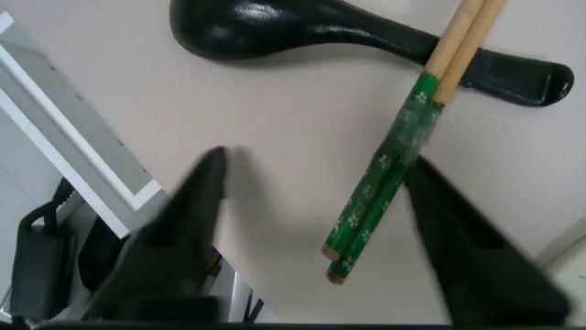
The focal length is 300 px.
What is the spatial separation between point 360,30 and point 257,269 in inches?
4.68

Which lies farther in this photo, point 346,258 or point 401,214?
point 401,214

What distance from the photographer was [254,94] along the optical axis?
0.479ft

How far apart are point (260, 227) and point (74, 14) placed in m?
0.134

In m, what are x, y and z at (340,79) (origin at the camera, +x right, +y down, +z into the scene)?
(0.024, -0.041, 0.148)

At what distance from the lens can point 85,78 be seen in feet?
0.464

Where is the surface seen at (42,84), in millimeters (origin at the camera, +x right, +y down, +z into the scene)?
(-374, -114, 444)

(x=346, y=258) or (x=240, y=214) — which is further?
(x=240, y=214)

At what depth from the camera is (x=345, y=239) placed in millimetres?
109

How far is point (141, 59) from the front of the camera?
5.61 inches

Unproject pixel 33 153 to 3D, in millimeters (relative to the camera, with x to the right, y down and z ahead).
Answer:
(-853, -25, 977)

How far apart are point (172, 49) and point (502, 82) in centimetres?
15.1

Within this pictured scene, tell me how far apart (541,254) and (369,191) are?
11.1cm

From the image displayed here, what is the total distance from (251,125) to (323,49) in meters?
0.051

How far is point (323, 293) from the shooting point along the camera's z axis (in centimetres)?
15.0

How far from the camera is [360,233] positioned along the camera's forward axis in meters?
0.110

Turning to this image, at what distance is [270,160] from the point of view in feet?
0.482

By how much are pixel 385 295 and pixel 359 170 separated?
0.065m

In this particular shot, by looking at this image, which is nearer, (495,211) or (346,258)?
(346,258)

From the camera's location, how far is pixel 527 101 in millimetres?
132

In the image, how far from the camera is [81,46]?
0.141 metres
